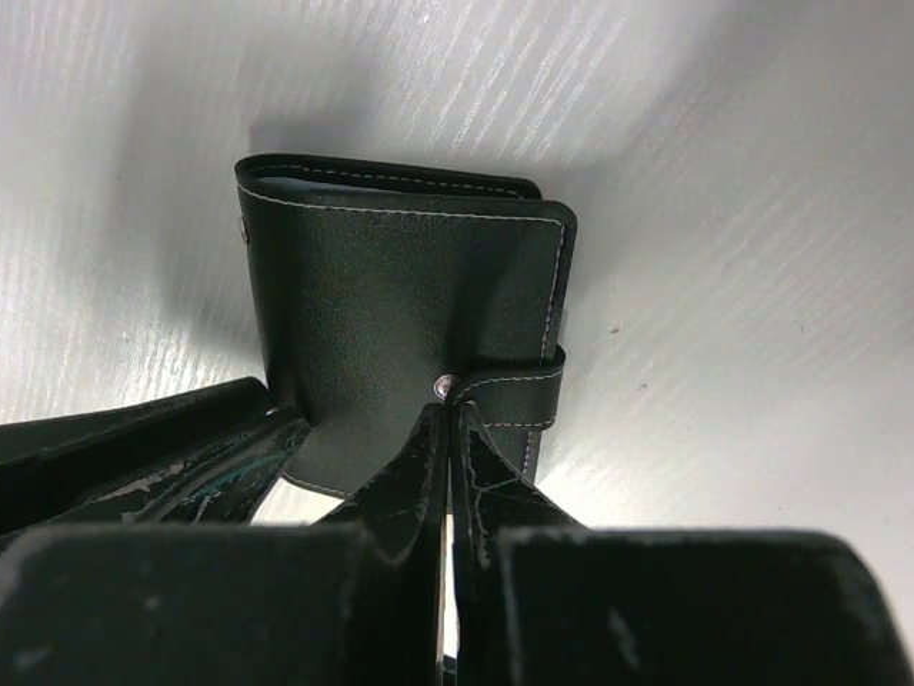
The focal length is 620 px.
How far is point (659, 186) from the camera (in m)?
0.143
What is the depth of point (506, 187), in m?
0.146
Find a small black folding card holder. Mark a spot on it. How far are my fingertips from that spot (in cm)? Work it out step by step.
Where the fingertips would meet: at (448, 415), depth ≈ 15.0 cm
Small black folding card holder: at (410, 257), depth ≈ 14.3 cm
Ahead = object depth - fingertip depth = 14.3 - 15.0 = -0.7 cm
Right of the fingertips ≈ -0.9 cm
Down from the fingertips ≈ -3.7 cm
Distance = sqrt(ahead^2 + right^2 + down^2) = sqrt((-0.7)^2 + (-0.9)^2 + (-3.7)^2) = 3.9 cm
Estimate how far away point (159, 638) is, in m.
0.030
